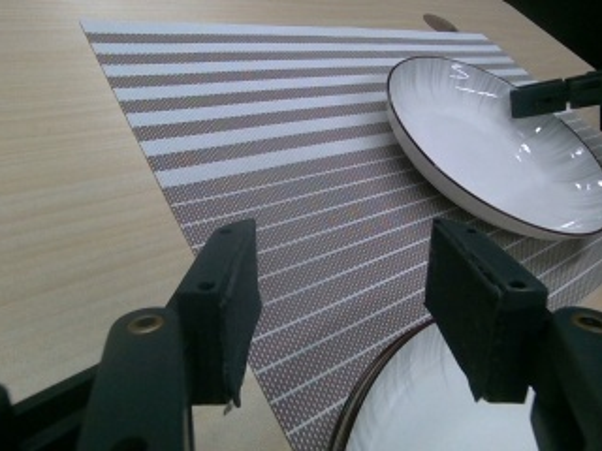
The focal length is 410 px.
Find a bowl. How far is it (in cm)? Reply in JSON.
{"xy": [514, 168], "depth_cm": 31.9}
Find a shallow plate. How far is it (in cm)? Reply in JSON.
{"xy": [411, 408], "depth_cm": 15.4}
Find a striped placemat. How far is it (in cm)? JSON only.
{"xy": [253, 100], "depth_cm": 27.1}
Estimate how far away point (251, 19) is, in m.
0.336
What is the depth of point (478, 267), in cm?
8.2
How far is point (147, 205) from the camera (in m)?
0.194
